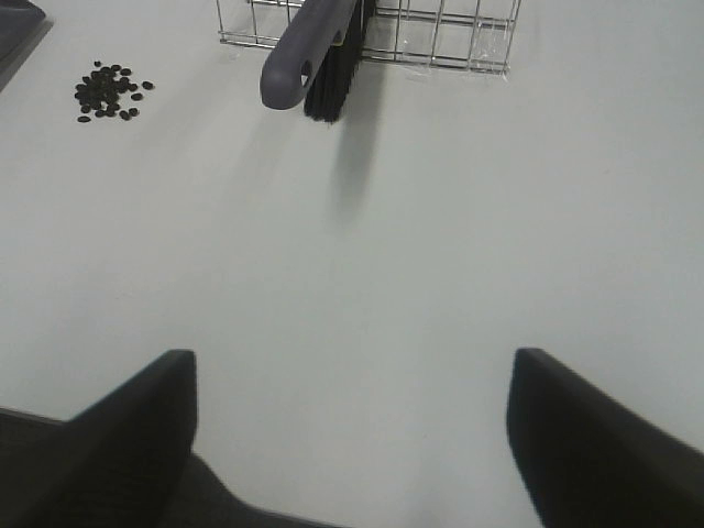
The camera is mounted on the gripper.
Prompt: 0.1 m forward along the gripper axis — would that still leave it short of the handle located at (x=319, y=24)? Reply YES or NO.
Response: YES

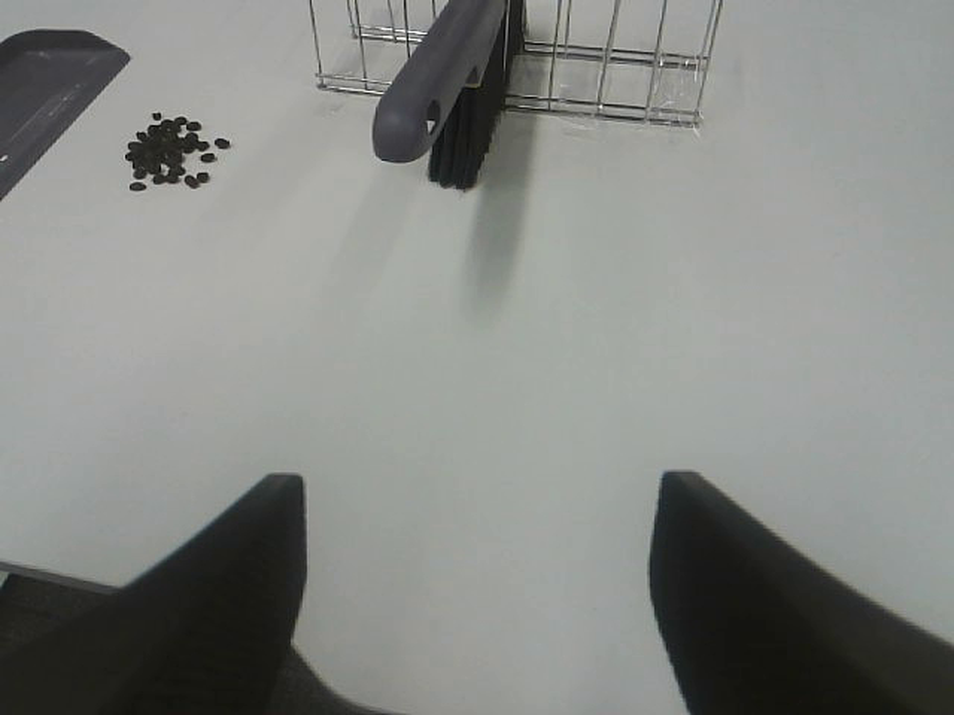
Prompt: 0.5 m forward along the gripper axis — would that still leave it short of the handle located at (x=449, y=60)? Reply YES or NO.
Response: NO

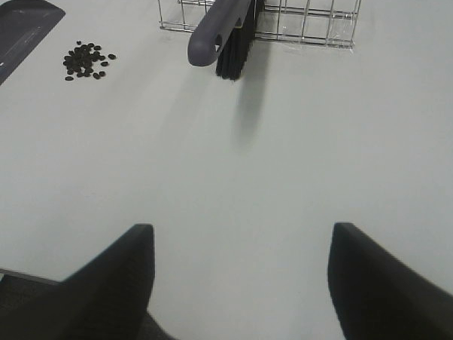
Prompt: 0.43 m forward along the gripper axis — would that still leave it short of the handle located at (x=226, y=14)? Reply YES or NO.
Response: NO

